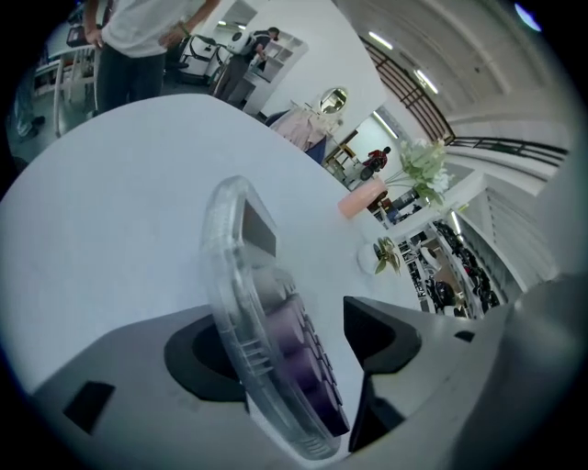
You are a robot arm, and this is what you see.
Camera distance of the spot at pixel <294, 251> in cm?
18.7 centimetres.
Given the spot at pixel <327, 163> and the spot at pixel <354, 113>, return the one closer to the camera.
The closer one is the spot at pixel <354, 113>.
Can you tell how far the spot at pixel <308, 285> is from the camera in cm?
The depth is 17.2 centimetres.
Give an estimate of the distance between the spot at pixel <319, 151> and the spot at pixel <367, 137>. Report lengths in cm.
About 361.1 centimetres.
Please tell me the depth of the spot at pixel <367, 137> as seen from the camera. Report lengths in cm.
Approximately 312.7 centimetres.
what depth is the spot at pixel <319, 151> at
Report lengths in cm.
The camera is 83.7 centimetres from the spot at pixel <319, 151>.
